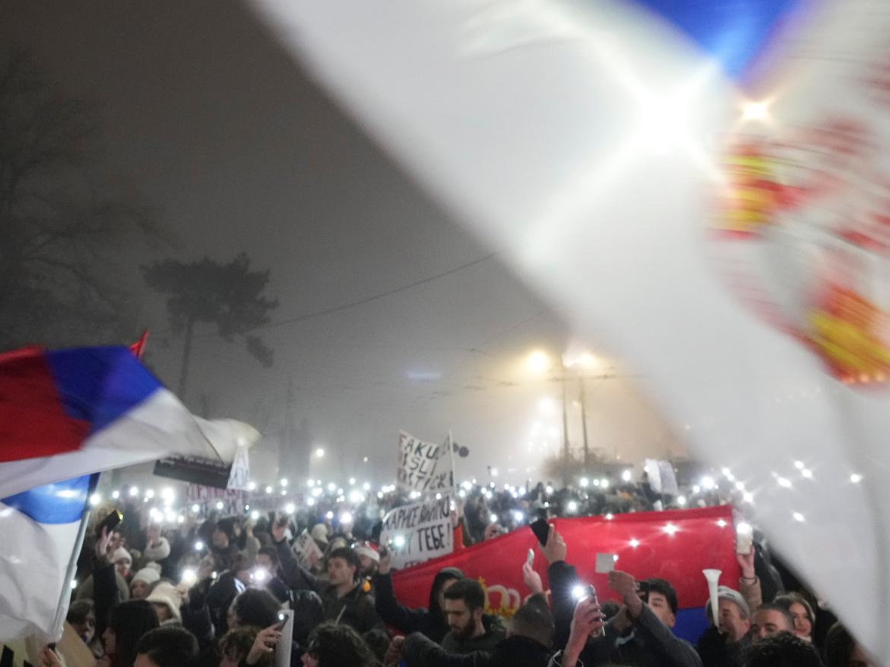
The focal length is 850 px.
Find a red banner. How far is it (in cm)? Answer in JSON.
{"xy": [588, 539], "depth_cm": 498.1}
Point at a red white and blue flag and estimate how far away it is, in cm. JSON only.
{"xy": [11, 436], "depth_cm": 264.5}
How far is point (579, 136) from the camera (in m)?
1.34
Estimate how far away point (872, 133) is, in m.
1.10
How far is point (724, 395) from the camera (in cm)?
129.9
